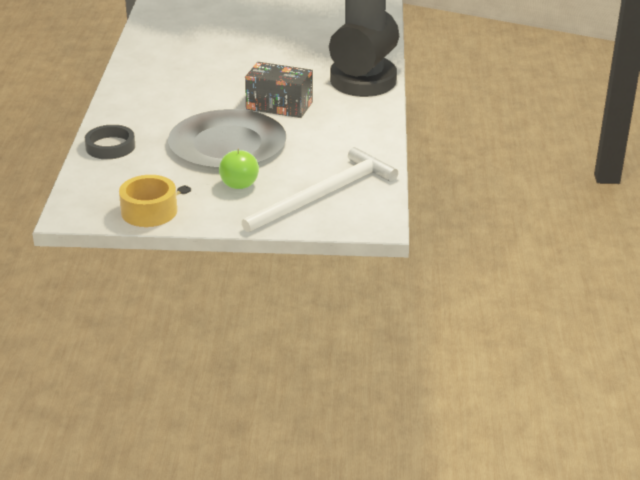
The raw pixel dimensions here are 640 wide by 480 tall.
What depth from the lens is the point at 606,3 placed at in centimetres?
472.3

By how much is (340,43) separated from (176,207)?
575mm

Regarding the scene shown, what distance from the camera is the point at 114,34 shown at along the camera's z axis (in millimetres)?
4820

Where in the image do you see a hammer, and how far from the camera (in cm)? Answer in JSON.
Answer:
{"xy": [323, 188], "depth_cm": 215.0}

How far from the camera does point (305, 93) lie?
2.407m

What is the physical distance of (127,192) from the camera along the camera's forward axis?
2106 millimetres

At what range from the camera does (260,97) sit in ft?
7.926

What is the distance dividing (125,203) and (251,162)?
0.801 ft

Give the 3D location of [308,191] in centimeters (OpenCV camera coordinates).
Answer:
(-2.1, -8.7, 213.3)

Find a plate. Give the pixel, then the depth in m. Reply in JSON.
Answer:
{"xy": [226, 135], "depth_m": 2.345}

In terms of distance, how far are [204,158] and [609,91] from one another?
1.862 meters

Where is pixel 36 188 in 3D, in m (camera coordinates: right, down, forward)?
(-0.919, -0.167, 3.834)

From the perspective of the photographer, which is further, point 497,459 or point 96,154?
point 497,459

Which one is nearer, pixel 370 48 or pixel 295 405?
pixel 370 48

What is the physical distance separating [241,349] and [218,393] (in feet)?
0.599

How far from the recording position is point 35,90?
440.6cm

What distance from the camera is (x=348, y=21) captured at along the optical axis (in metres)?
2.446

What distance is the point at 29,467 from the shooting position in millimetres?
2800

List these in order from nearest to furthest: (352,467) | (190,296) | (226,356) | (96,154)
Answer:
(96,154) → (352,467) → (226,356) → (190,296)
